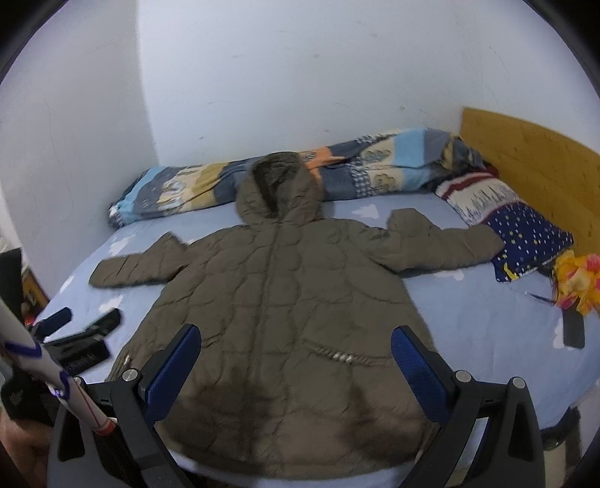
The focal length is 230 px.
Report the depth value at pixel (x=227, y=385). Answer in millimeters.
284 millimeters
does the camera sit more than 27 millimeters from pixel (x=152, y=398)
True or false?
True
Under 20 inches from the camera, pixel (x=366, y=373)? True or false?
True
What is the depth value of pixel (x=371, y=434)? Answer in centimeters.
21.0 centimeters
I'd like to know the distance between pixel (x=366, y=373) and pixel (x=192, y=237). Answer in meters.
0.669 meters
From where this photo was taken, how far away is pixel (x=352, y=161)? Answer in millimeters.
858 millimeters
